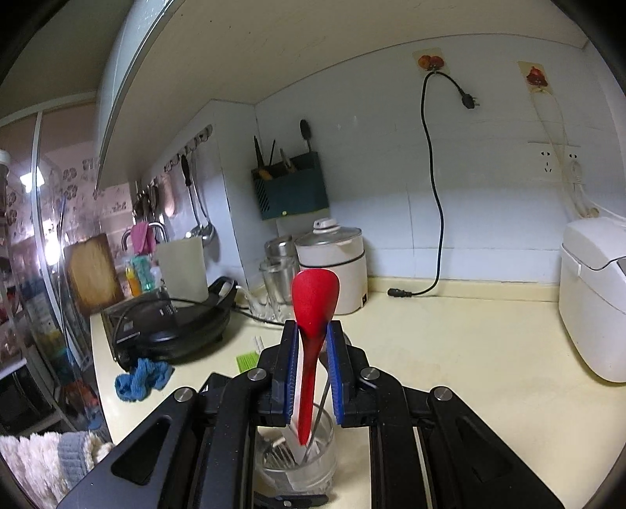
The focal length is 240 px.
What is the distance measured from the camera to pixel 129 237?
809 millimetres

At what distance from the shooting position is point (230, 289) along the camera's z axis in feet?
1.902

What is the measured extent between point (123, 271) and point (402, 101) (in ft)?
5.044

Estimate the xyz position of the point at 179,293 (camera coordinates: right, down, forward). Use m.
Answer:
(-0.324, 0.066, 0.540)

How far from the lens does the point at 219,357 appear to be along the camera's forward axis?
0.469m

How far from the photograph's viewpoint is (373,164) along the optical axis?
554 mm

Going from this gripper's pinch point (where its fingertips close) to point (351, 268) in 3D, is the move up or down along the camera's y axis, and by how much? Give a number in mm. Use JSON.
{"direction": "up", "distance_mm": 35}

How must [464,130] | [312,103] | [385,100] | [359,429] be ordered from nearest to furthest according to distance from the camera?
[359,429]
[464,130]
[385,100]
[312,103]

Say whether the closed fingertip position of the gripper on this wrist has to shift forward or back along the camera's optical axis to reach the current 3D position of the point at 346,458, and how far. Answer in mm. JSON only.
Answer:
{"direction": "forward", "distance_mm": 85}

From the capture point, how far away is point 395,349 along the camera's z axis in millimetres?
405

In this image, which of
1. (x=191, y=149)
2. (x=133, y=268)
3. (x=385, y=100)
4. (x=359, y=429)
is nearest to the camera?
(x=359, y=429)

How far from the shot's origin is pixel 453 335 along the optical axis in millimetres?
392

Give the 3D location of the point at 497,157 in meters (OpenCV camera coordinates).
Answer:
(0.411, -0.241, 0.365)

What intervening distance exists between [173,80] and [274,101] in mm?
350

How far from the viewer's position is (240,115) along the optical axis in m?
0.659

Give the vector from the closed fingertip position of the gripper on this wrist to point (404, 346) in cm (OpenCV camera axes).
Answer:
(17.6, 11.0, 27.8)

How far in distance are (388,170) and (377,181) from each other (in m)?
0.042

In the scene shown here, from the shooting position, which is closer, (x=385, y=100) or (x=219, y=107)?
(x=385, y=100)

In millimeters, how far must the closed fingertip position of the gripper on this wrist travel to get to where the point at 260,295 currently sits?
492

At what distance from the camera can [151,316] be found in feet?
1.629

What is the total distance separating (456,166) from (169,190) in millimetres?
1030

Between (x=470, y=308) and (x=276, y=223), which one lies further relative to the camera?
(x=276, y=223)

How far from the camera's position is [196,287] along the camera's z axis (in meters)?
0.560

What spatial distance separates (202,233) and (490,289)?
86.7 cm

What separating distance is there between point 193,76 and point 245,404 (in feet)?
2.241

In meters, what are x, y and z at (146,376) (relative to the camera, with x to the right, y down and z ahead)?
(-0.323, 0.215, 0.362)

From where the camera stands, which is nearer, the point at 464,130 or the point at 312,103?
the point at 464,130
